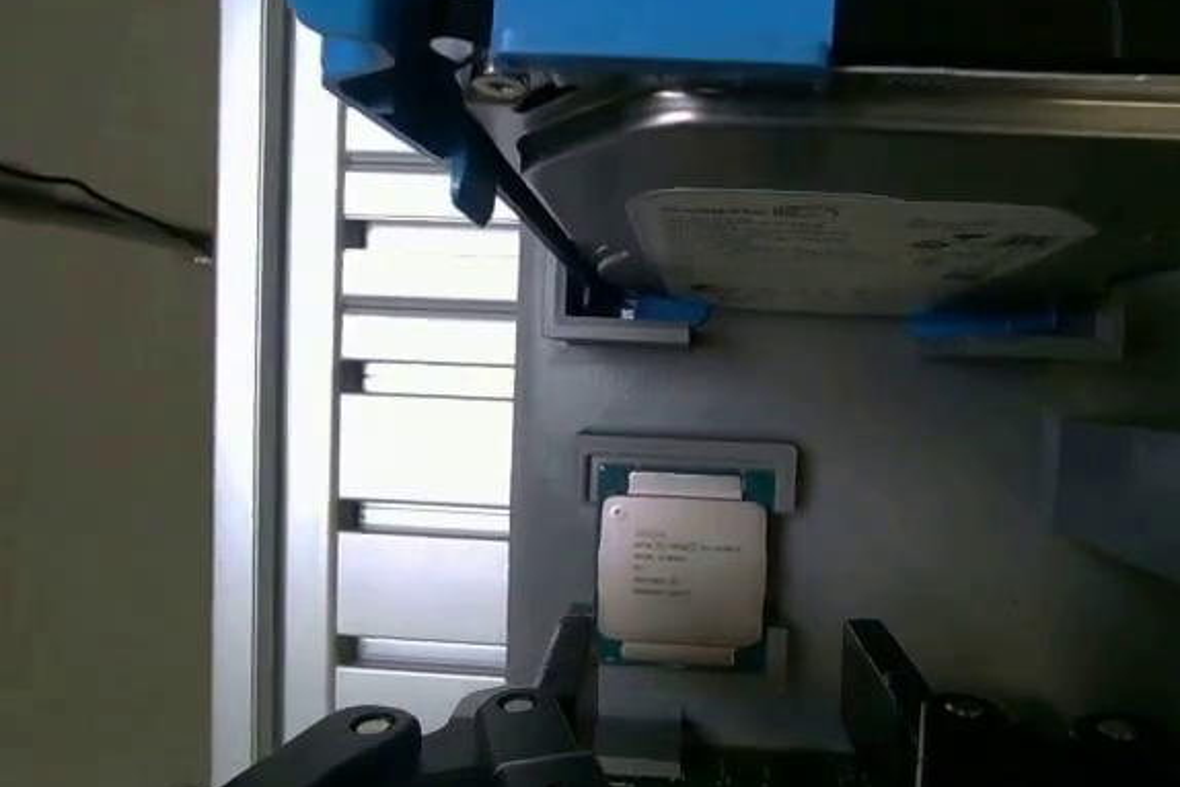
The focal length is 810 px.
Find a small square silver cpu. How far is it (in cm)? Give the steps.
Pixel: (683, 561)
Endpoints: (599, 580), (765, 580)
Size in pixels = 765 − 599 = 166 px
Real size ≈ 4.1 cm
Distance from the camera = focal length × real size ÷ size in pixels = 810 × 4.1 ÷ 166 = 20.0 cm
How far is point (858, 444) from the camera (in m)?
0.21
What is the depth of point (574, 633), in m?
0.14
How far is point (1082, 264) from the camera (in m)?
0.12
